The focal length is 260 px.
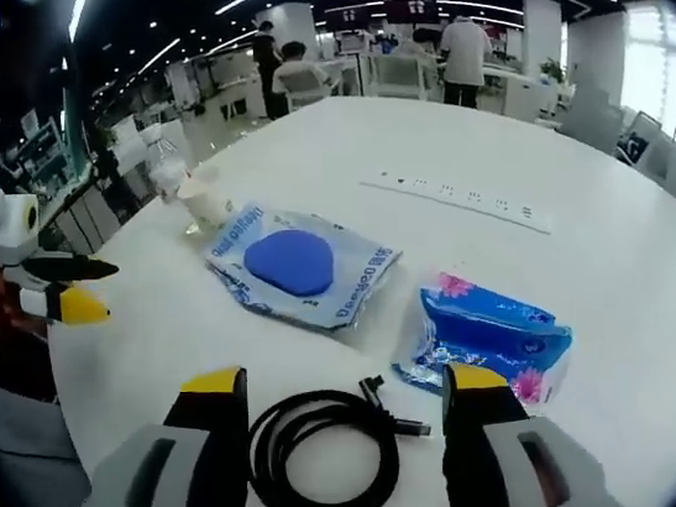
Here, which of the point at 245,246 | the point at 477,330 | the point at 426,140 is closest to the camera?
the point at 477,330

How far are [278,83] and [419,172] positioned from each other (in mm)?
2517

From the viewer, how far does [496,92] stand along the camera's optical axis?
7.005ft

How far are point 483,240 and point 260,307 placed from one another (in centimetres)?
25.7

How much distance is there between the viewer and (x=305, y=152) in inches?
20.17

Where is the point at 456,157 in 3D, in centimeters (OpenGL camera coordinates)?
(21.9, 18.0, -42.7)

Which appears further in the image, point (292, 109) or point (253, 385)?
point (292, 109)

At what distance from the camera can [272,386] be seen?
0.19 m

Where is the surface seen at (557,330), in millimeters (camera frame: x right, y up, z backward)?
(161, -56, -134)

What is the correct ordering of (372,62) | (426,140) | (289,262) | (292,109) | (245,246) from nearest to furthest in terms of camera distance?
(289,262)
(245,246)
(426,140)
(372,62)
(292,109)

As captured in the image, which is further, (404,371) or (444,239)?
(444,239)

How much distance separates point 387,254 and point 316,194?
0.18m

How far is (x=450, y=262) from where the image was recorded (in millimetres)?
258

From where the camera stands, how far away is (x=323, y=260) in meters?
0.27

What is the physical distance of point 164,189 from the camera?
0.977 ft

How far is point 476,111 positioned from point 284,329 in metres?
0.85

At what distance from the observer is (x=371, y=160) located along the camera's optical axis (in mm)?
445

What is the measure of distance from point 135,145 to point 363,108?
1.71 metres

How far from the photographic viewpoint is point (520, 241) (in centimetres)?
26.2

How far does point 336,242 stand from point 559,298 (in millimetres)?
254

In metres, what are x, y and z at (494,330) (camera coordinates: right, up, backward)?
(0.117, -0.057, -0.163)

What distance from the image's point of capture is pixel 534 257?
9.52 inches

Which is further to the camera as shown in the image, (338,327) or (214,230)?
(214,230)
